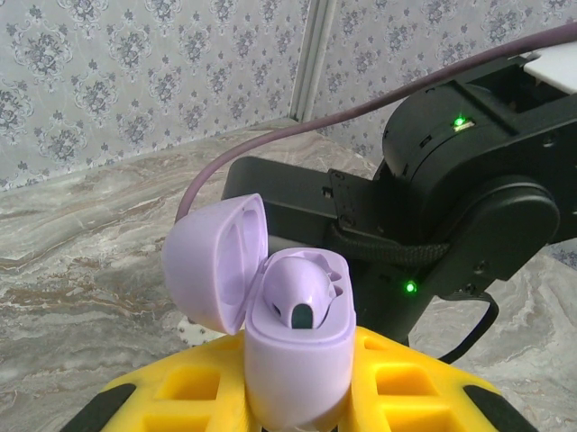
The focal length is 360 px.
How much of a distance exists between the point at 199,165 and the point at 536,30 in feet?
1.946

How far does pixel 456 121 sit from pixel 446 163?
0.080 ft

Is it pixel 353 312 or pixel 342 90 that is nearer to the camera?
pixel 353 312

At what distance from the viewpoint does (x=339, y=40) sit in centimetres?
78.5

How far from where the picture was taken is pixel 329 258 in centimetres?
8.0

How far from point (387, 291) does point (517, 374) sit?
0.329 meters

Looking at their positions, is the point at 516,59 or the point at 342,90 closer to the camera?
the point at 516,59

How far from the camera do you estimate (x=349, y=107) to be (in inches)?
32.70

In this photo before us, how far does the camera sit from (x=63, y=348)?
12.64 inches

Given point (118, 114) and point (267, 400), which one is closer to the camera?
point (267, 400)

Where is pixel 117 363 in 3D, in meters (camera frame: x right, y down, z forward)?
(-0.160, 0.134, 0.320)

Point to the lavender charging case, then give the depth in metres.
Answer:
[297, 355], 0.056 metres

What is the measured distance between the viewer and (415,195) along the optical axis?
141mm

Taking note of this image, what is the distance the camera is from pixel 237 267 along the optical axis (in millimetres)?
73

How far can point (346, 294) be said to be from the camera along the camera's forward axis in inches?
2.78

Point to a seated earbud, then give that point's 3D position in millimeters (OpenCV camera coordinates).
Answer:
(302, 286), at (2, 12, 61)

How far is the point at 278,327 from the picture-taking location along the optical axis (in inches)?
2.37

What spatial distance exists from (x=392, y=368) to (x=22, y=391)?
13.63 inches

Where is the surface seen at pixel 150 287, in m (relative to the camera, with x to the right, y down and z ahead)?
(-0.159, 0.079, 0.392)
